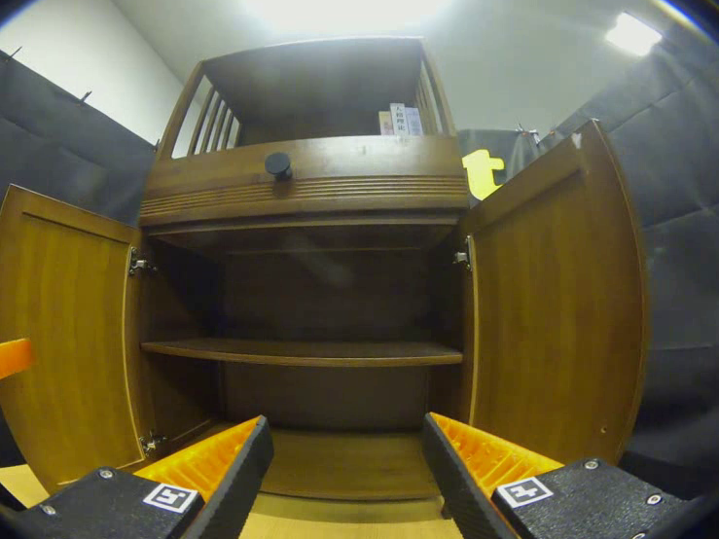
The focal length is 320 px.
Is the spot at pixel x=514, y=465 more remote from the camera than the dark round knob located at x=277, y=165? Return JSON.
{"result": false}
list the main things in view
wooden cabinet, books, gripper fingers, dark curtains, ceiling lights
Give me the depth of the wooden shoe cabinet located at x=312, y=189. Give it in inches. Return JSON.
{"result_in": 17.6}
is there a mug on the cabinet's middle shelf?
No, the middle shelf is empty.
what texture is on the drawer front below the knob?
It has horizontal grooves running across it.
